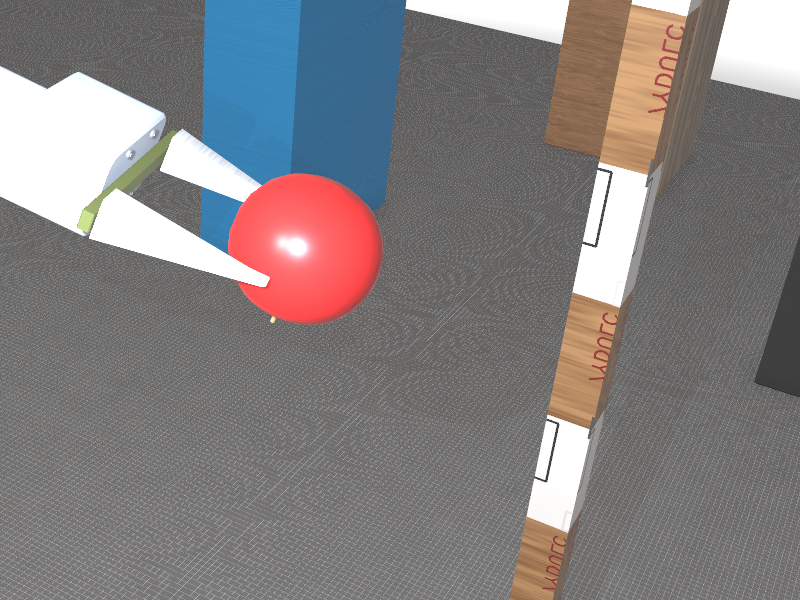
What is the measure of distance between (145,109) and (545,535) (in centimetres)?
77.6

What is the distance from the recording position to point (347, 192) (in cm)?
54.3

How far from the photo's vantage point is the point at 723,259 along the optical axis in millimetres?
2830

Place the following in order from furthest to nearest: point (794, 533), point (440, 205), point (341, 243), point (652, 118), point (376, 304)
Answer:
point (440, 205) > point (376, 304) > point (794, 533) > point (652, 118) > point (341, 243)

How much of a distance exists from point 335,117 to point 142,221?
2037mm

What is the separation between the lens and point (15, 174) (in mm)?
511

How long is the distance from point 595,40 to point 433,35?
1.263m

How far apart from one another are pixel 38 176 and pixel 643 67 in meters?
0.592

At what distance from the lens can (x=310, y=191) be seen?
0.528 metres

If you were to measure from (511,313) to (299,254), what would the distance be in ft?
6.470

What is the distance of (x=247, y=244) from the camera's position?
0.525m

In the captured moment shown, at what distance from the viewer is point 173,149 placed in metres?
0.583

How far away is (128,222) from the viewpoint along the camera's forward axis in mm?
498

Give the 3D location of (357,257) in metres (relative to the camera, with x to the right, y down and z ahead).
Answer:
(-0.020, -0.020, 0.526)

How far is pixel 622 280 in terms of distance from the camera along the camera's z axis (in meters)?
1.034

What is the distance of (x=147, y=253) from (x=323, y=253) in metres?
0.080

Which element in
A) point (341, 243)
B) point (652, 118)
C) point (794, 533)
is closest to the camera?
point (341, 243)

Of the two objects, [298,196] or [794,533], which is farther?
[794,533]

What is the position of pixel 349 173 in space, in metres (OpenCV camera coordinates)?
(-0.121, -0.303, 2.657)

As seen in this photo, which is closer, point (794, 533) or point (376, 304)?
point (794, 533)

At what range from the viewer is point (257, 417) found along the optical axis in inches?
79.58

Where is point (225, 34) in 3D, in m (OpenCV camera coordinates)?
(-0.365, -0.555, 2.318)
